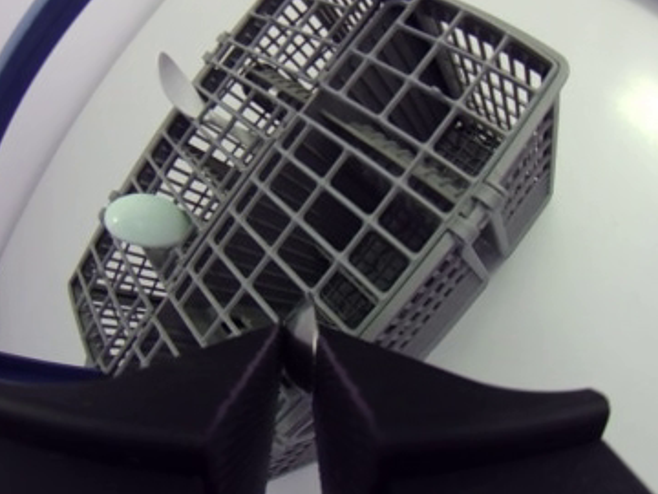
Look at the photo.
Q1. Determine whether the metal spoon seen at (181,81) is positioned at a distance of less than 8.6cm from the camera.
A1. No.

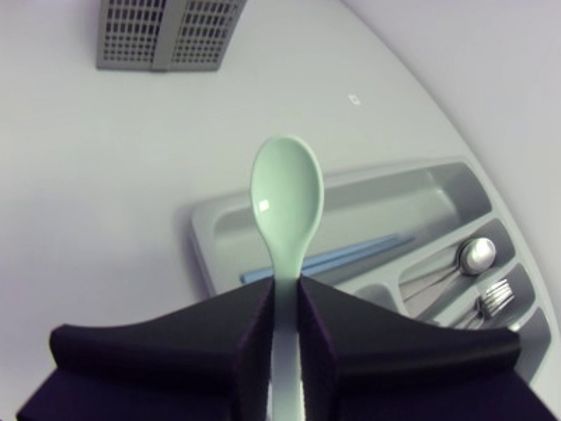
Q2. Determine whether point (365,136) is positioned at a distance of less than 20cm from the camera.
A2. No.

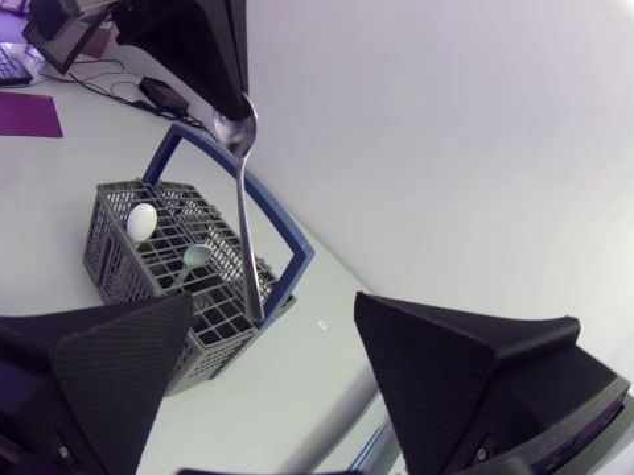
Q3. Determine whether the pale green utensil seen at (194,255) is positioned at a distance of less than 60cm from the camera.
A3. Yes.

